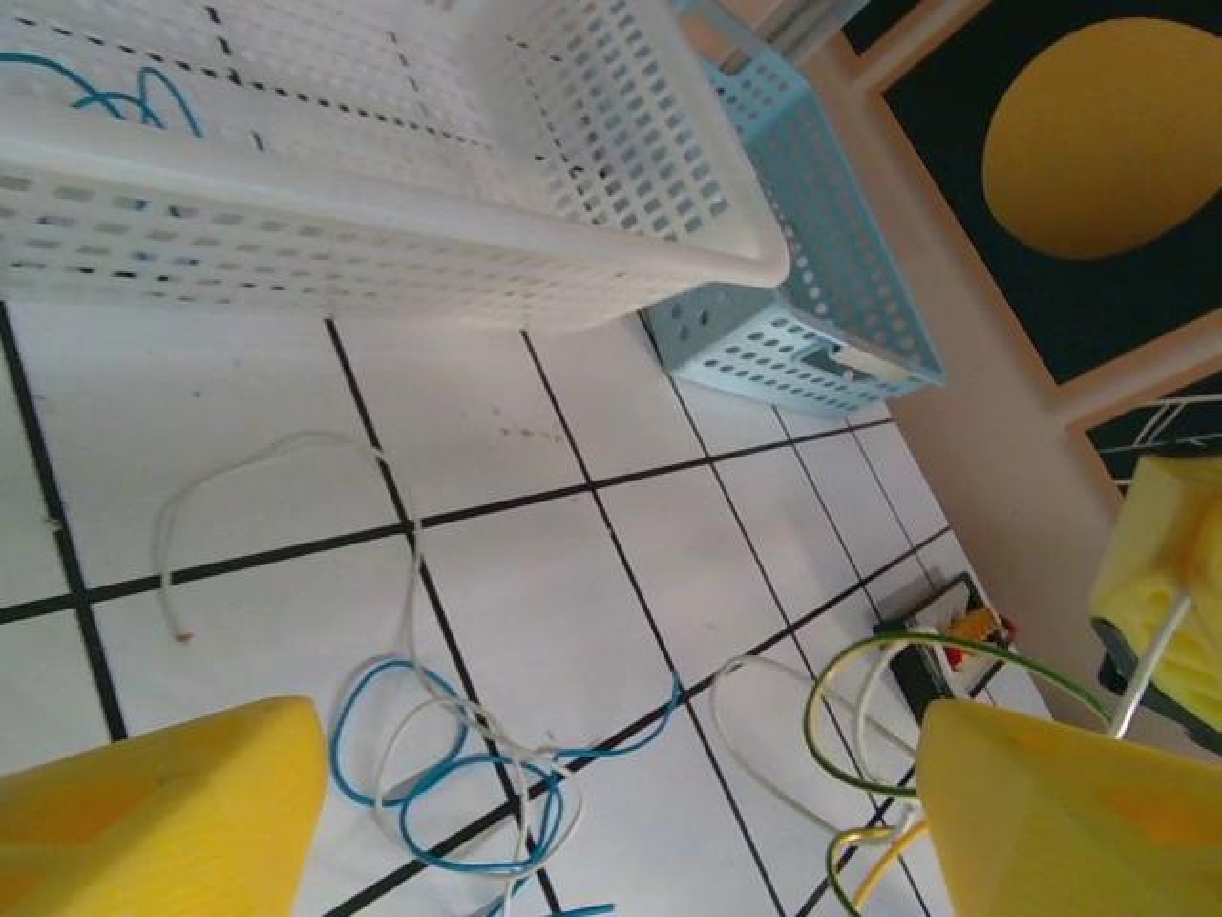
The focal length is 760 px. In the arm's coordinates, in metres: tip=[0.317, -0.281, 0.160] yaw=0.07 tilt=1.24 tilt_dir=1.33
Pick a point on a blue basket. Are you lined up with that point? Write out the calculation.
Blue basket: pixel (833, 342)
Spot straight below the gripper: (203, 883)
Error right in the image ≈ 0.211 m
Error up in the image ≈ 0.271 m
Image right, in the arm's axes = (cos(yaw), sin(yaw)) = (cos(0.07), sin(0.07)) = (0.998, 0.070)
Image up, in the arm's axes = (-sin(yaw), cos(yaw)) = (-0.070, 0.998)
Move = error right × image right + error up × image up = 0.211 × (0.998, 0.070) + 0.271 × (-0.070, 0.998) = (0.192, 0.285) m
Target = tip + move = (0.317, -0.281) + (0.192, 0.285) = (0.509, 0.004) m
Length of the move = √(0.192² + 0.285²) = 0.344 m
Lined up (within 0.02 m)? 0.344 ≥ 0.02, so no
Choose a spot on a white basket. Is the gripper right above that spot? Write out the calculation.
White basket: pixel (527, 163)
Spot straight below the gripper: (203, 883)
Error right in the image ≈ 0.047 m
Error up in the image ≈ 0.340 m
Image right, in the arm's axes = (cos(yaw), sin(yaw)) = (cos(0.07), sin(0.07)) = (0.998, 0.070)
Image up, in the arm's axes = (-sin(yaw), cos(yaw)) = (-0.070, 0.998)
Move = error right × image right + error up × image up = 0.047 × (0.998, 0.070) + 0.340 × (-0.070, 0.998) = (0.023, 0.343) m
Target = tip + move = (0.317, -0.281) + (0.023, 0.343) = (0.340, 0.062) m
Length of the move = √(0.023² + 0.343²) = 0.344 m
Lined up (within 0.02 m)? 0.344 ≥ 0.02, so no
